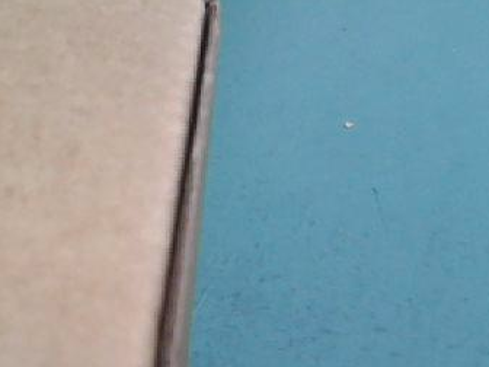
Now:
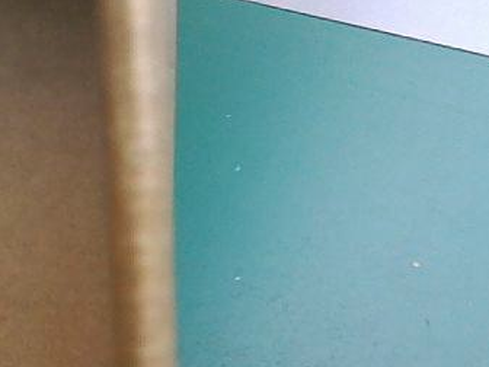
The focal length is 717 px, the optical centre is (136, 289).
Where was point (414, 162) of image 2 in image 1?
[325, 10]
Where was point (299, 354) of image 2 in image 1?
[210, 246]
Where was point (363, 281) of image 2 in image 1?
[283, 149]
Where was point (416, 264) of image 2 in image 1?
[348, 124]
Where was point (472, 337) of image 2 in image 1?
[434, 203]
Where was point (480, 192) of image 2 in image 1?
[412, 39]
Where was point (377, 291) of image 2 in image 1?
[304, 160]
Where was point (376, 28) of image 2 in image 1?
out of view
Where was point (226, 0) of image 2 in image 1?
out of view
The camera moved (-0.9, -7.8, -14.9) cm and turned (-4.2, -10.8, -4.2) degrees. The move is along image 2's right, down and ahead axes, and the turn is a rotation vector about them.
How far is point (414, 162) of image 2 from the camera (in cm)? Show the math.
In image 1: (325, 10)
Lens distortion: small
With the camera's turn undone = (325, 10) rotated by (4.2, 10.8, 4.2) degrees = (513, -55)
Disparity in y = -55 - 162 = -217 px
Pixels from centre = -55 - 289 = -344 px
Depth = (focal length × move down - pixels from centre × move ahead) / disparity = (717 × (-7.8) - (-344) × (-14.9)) / (-217) = (-5592.6 - 5125.6) / (-217) = -10718.2 / (-217) = 49.4 cm
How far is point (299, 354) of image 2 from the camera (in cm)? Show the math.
In image 1: (210, 246)
Lens distortion: small
With the camera's turn undone = (210, 246) rotated by (4.2, 10.8, 4.2) degrees = (357, 201)
Disparity in y = 201 - 354 = -153 px
Pixels from centre = 201 - 289 = -88 px
Depth = (focal length × move down - pixels from centre × move ahead) / disparity = (717 × (-7.8) - (-88) × (-14.9)) / (-153) = (-5592.6 - 1311.2) / (-153) = -6903.8 / (-153) = 45.1 cm
